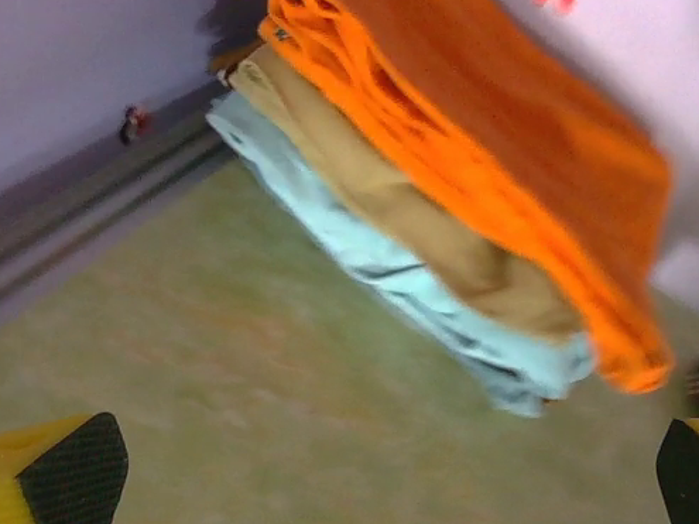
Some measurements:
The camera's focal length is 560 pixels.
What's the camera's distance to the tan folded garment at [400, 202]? The tan folded garment at [400, 202] sits about 364 mm away.
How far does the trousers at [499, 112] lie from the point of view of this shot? The camera is 401 mm from the trousers at [499, 112].
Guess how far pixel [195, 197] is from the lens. The camera is 441 mm from pixel [195, 197].
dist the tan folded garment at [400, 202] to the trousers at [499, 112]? It comes to 112 mm.
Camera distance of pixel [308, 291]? Pixel [308, 291] sits about 425 mm away.
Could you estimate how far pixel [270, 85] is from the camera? Close to 357 mm.
